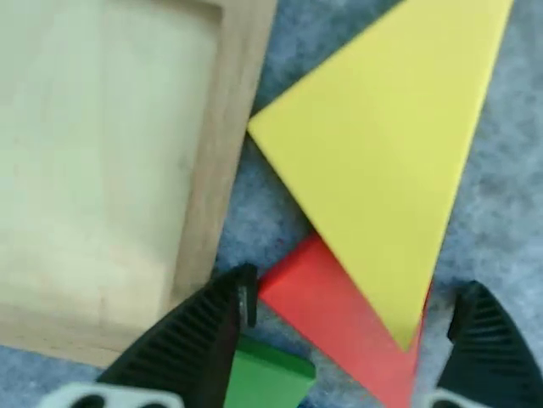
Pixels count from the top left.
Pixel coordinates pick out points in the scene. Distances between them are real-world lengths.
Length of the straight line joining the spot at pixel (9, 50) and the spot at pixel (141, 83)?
3.0 centimeters.

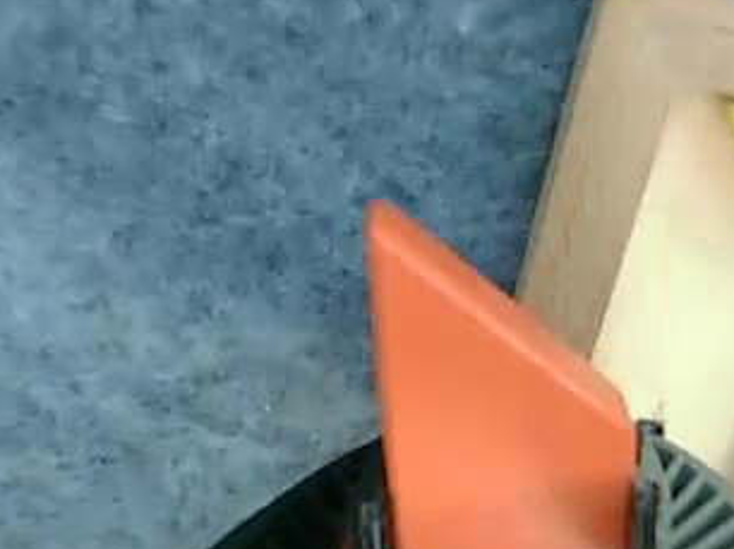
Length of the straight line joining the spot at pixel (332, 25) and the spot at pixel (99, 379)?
5.7 centimeters.

